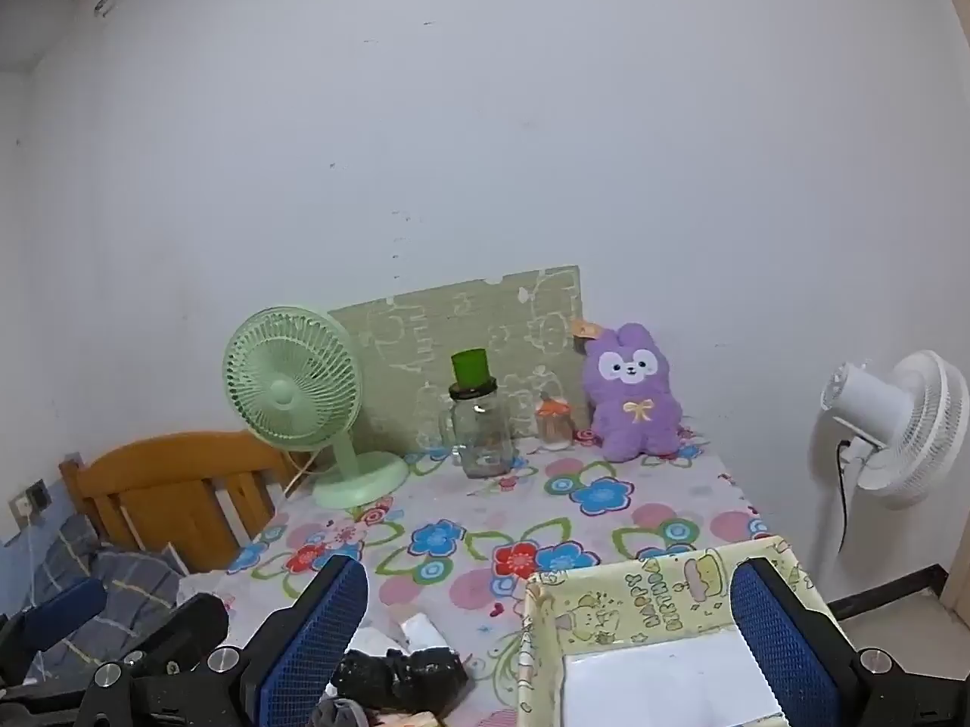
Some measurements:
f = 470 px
will need to grip the purple plush toy near (x=636, y=413), how wide is it

about 12 cm

Say which is nearer to the lens: the yellow patterned box near (x=598, y=611) or the purple plush toy near (x=636, y=413).

the yellow patterned box

From the white floor fan near (x=906, y=423), how far is the purple plush toy near (x=636, y=413)?

about 47 cm

